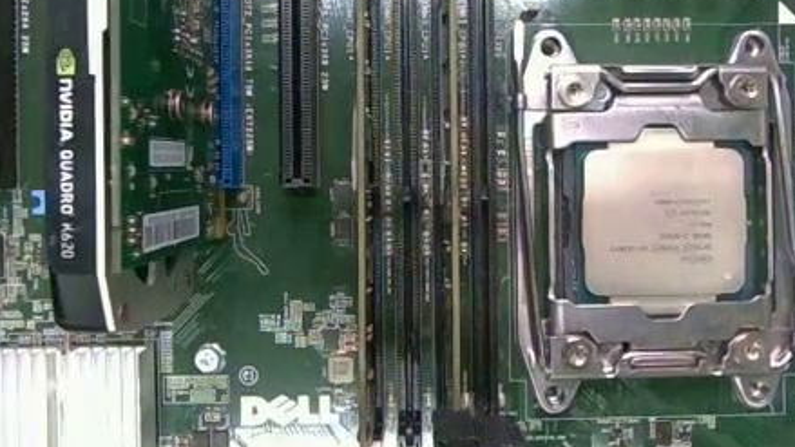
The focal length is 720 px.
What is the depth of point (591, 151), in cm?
18.9
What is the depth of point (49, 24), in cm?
12.4
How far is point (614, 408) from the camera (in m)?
0.194
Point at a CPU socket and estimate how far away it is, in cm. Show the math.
Pixel: (663, 209)
Edge pixels: (660, 66), (660, 375)
Size in pixels = 375 - 66 = 309 px
Physical size: about 8.3 cm
Distance = focal length * physical size / size in pixels = 720 * 8.3 / 309 = 19.3 cm
